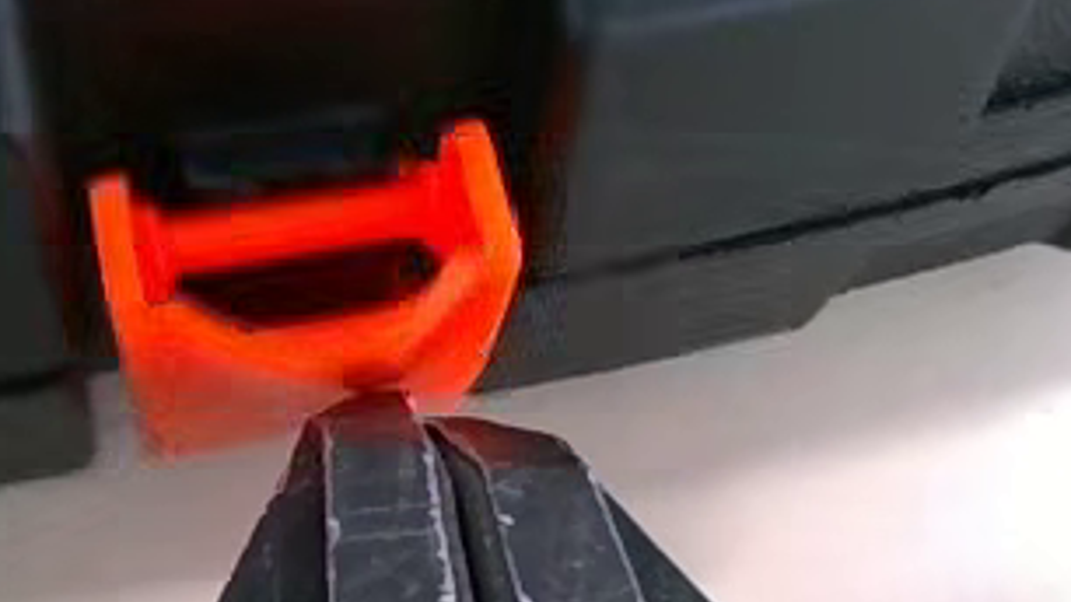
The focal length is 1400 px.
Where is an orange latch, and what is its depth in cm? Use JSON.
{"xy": [222, 376], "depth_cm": 9.3}
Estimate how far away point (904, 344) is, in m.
0.144
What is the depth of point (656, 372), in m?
0.140
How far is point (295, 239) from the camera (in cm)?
9.8
